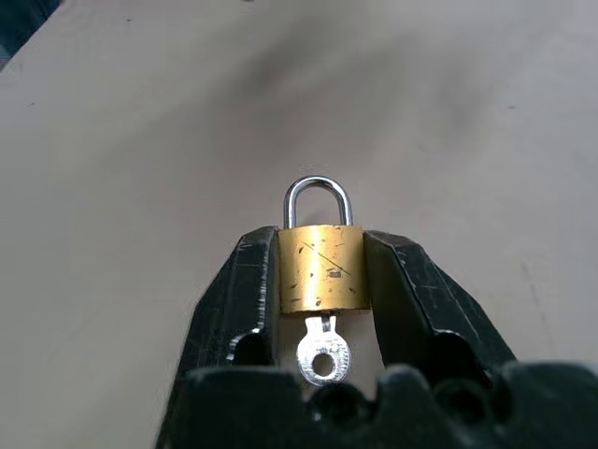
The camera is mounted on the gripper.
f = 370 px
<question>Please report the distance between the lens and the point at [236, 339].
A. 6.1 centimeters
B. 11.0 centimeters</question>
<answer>A. 6.1 centimeters</answer>
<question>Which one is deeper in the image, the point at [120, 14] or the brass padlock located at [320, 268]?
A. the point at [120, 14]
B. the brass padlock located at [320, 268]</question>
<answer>A. the point at [120, 14]</answer>
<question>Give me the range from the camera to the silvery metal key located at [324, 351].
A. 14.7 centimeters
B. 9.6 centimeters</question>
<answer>B. 9.6 centimeters</answer>
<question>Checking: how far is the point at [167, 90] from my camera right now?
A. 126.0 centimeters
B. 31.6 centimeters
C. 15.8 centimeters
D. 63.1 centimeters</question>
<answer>C. 15.8 centimeters</answer>
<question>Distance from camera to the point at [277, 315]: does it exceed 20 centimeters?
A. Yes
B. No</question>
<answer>B. No</answer>
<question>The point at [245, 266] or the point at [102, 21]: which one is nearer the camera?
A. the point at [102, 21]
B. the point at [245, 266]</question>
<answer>B. the point at [245, 266]</answer>
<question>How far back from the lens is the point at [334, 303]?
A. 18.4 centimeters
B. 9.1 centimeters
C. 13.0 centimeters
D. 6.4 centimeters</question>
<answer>B. 9.1 centimeters</answer>
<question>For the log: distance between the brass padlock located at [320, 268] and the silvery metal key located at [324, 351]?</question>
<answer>2.2 centimeters</answer>
